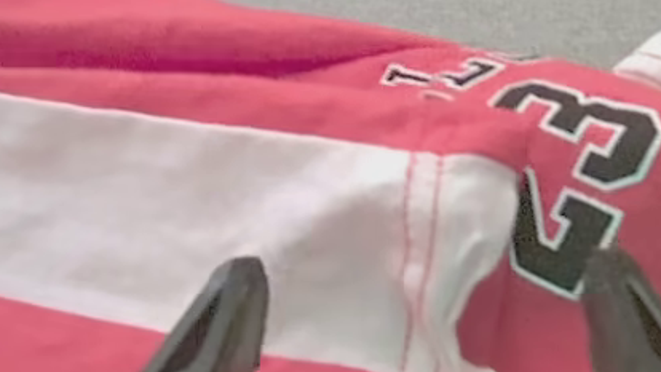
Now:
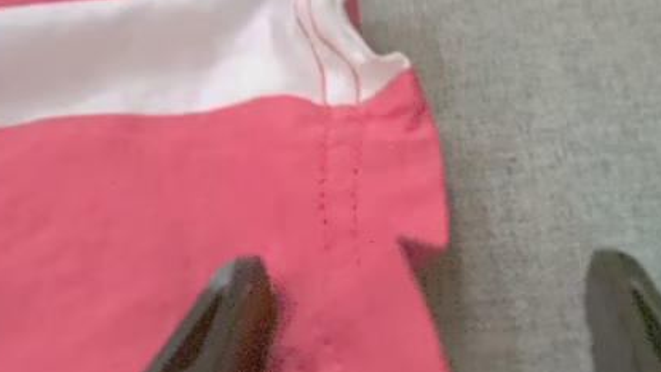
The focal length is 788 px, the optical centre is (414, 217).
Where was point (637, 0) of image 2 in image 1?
out of view
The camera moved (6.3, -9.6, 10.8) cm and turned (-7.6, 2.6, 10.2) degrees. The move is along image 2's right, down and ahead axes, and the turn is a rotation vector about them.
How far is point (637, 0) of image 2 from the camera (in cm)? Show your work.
In image 1: out of view, so can't triangulate
Estimated depth ≈ 14.8 cm
